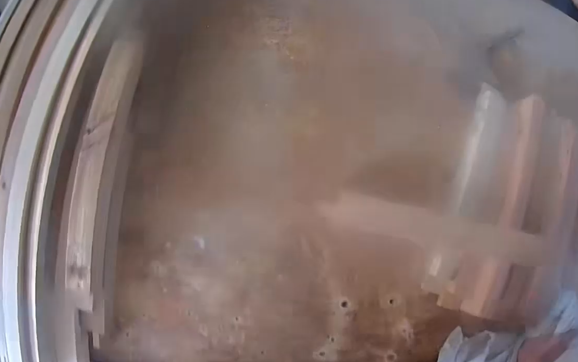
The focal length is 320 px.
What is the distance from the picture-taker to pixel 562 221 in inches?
14.13

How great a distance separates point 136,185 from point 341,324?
0.306 m

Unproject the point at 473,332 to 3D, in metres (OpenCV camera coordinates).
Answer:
(0.265, 0.227, 0.377)

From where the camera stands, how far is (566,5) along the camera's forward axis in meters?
1.043

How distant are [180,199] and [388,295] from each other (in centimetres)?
28.6

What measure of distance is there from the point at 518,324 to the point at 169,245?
0.506 metres

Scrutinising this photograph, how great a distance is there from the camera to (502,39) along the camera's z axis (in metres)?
0.435

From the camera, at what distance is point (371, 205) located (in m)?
0.385

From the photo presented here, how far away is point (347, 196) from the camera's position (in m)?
0.388

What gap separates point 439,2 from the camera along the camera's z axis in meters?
0.432

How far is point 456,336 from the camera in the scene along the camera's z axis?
37.4cm

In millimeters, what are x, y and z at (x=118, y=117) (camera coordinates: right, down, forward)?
(-192, -69, 315)

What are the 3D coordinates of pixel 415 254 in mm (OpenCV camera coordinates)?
(157, 93, 372)

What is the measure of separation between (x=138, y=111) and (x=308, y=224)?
0.850ft

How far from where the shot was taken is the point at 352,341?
365 millimetres

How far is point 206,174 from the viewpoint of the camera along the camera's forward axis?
0.381m
